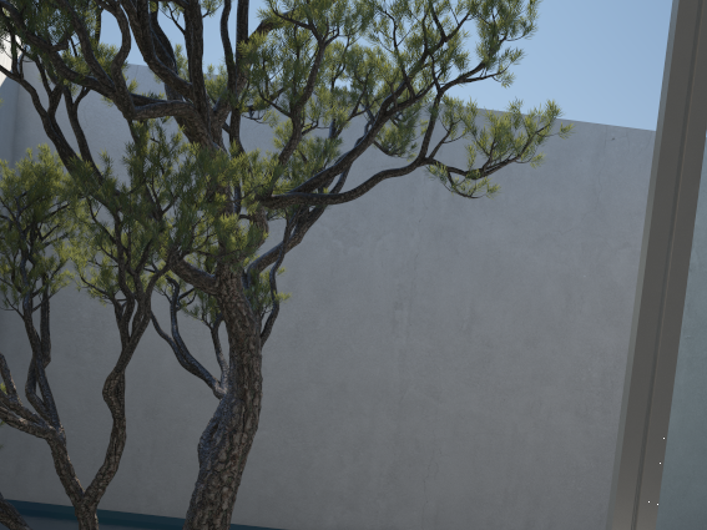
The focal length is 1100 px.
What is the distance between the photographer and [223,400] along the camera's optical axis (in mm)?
4112

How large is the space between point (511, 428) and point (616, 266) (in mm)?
1215

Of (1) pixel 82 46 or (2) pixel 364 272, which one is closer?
(1) pixel 82 46

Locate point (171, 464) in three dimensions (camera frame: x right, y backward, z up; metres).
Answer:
(-1.14, -6.80, -1.24)

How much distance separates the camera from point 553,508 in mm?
6862

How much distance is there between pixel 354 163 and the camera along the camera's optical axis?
23.0 ft

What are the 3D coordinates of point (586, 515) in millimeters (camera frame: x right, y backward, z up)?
(1484, -6864, -1585)

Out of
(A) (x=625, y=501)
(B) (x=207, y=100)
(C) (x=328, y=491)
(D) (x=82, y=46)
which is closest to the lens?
(A) (x=625, y=501)

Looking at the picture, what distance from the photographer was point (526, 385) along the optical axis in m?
6.92

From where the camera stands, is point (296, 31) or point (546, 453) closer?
point (296, 31)

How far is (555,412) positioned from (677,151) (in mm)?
6018

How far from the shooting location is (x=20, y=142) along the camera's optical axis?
693 centimetres

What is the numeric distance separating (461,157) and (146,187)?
3721 millimetres

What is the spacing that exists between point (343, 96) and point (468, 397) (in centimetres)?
302

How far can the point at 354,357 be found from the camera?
690cm

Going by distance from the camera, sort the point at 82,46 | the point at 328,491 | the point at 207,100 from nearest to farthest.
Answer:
the point at 82,46 < the point at 207,100 < the point at 328,491

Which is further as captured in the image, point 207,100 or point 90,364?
point 90,364

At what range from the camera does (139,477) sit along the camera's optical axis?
6783 millimetres

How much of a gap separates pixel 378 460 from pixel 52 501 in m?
2.05

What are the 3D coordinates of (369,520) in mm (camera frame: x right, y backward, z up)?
(102, -6813, -1604)

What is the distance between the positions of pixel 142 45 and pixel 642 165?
4234 millimetres

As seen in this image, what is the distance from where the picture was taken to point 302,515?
680 cm

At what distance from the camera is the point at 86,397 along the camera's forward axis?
6.82 metres
